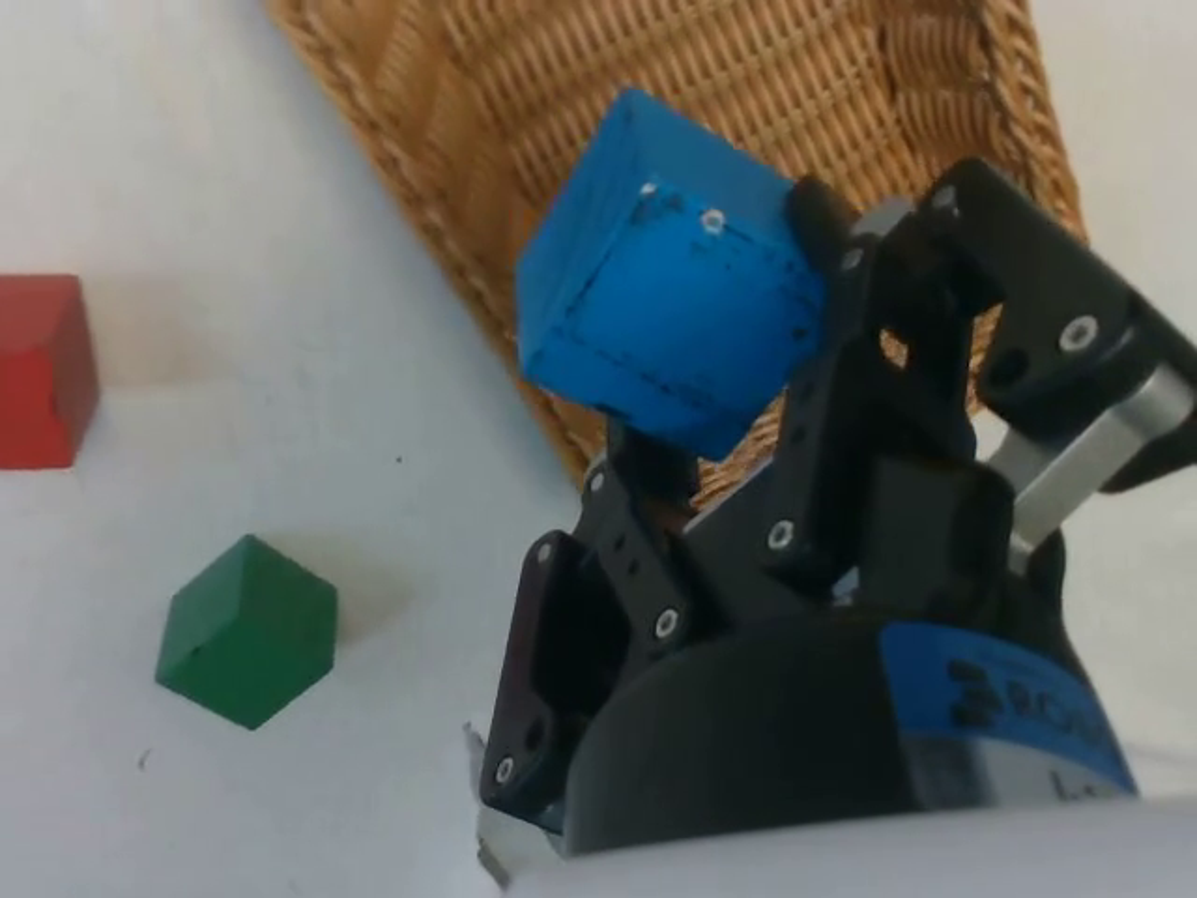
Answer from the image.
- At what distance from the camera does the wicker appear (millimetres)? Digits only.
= 367
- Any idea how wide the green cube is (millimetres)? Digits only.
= 73
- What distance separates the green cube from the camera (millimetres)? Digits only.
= 445
